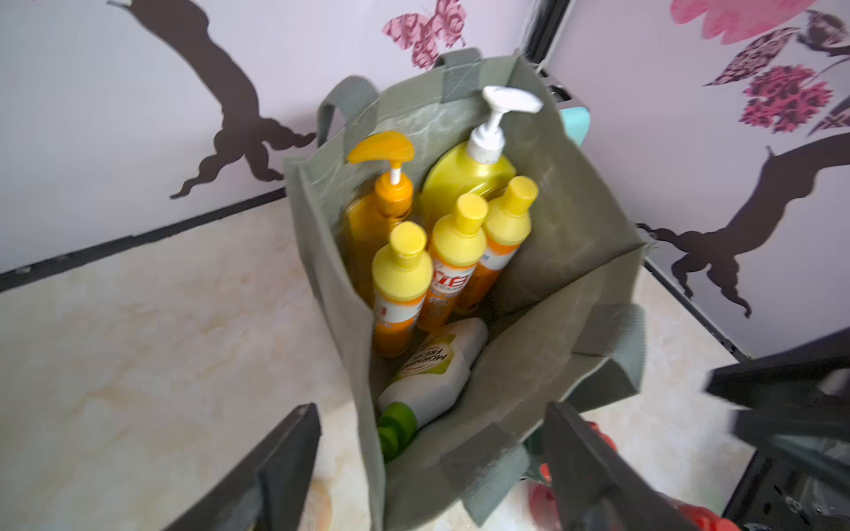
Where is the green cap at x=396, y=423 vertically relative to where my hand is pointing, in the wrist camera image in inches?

5.4 inches down

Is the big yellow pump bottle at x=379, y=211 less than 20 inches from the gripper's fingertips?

yep

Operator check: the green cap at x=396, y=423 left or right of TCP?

left

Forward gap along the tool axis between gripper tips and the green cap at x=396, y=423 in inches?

roughly 3.8 inches

